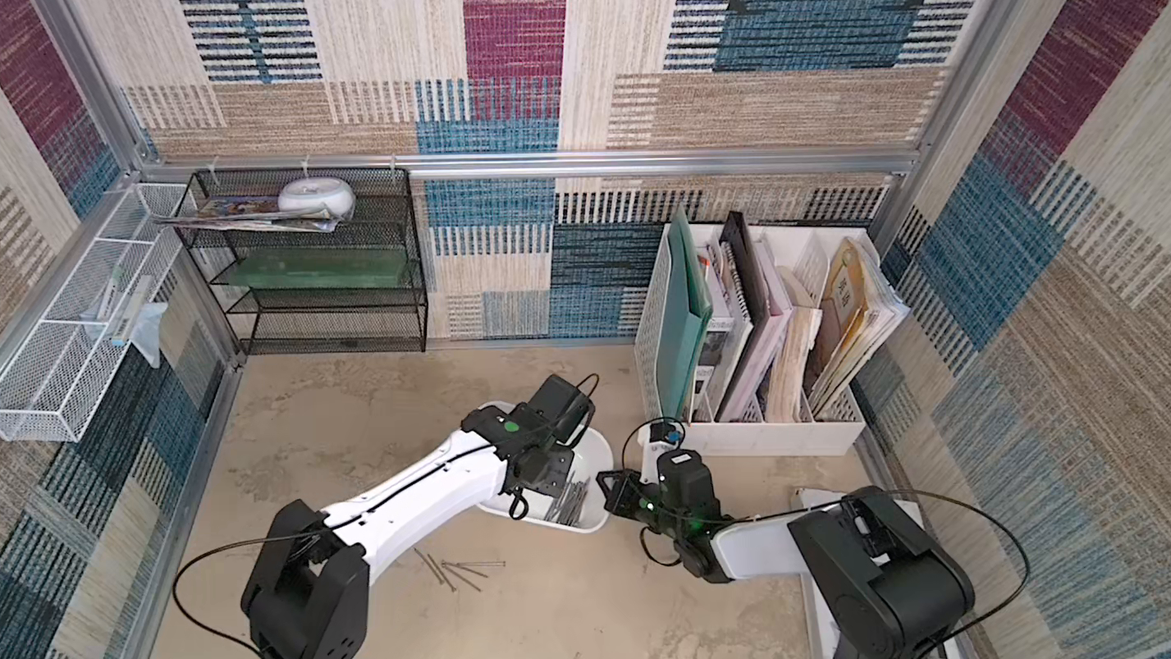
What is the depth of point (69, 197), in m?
0.82
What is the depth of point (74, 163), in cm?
83.0
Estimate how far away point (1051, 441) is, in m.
0.76
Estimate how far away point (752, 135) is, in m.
0.95
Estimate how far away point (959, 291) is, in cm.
90.7
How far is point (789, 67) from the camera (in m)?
0.87
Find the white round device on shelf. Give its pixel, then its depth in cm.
(329, 195), 89.9 cm
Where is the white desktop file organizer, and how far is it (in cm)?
(753, 341), 86.9 cm
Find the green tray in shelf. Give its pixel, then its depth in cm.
(323, 270), 96.3 cm
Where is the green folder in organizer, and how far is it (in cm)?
(684, 315), 83.5 cm
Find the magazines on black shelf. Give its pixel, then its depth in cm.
(318, 207), 80.4 cm
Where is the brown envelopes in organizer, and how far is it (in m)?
(862, 311), 0.907 m
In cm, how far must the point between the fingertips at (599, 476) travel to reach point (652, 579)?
17.2
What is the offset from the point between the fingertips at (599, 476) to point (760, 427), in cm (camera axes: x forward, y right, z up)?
1.3, 25.9, 7.6
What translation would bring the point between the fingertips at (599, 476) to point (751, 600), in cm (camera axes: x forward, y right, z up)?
-7.3, 21.1, -17.2
